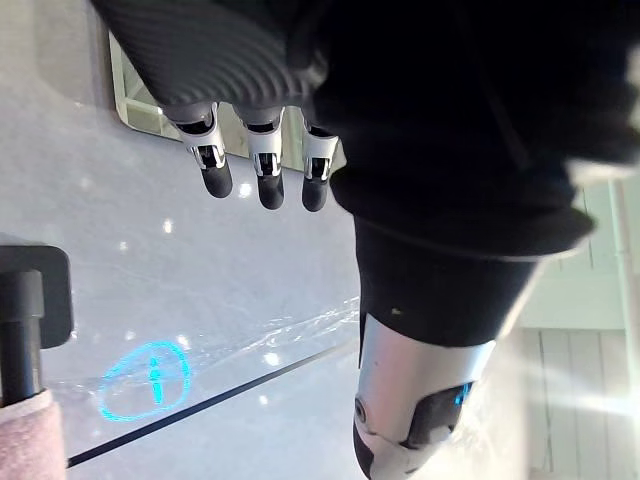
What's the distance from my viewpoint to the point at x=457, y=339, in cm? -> 6.6 centimetres.
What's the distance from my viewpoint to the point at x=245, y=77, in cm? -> 6.2 centimetres.
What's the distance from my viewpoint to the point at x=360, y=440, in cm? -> 9.8 centimetres.
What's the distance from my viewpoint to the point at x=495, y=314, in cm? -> 6.5 centimetres.
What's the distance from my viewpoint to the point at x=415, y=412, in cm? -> 8.3 centimetres.
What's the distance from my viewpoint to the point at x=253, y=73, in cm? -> 6.1 centimetres.
